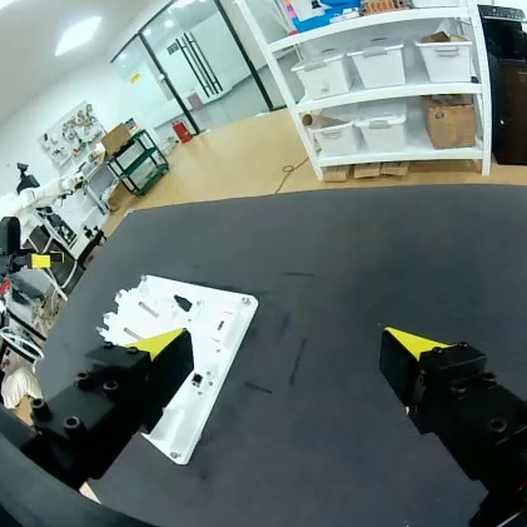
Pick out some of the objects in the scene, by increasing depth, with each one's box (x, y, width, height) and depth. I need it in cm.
- white plastic panel: [99, 275, 159, 189]; 35.1 cm
- white plastic bin: [416, 40, 56, 43]; 88.3 cm
- white plastic bin: [348, 38, 58, 51]; 105.3 cm
- white metal shelf: [297, 70, 185, 41]; 105.6 cm
- cardboard box: [423, 95, 53, 54]; 114.7 cm
- white plastic bin: [292, 49, 60, 50]; 120.4 cm
- white plastic bin: [356, 101, 51, 52]; 131.4 cm
- white metal shelf: [318, 134, 165, 32]; 135.3 cm
- cardboard box: [381, 161, 28, 16]; 148.3 cm
- white plastic bin: [309, 110, 50, 46]; 150.2 cm
- cardboard box: [353, 163, 28, 16]; 154.6 cm
- cardboard box: [323, 165, 27, 17]; 165.3 cm
- cardboard box: [101, 124, 30, 32]; 260.3 cm

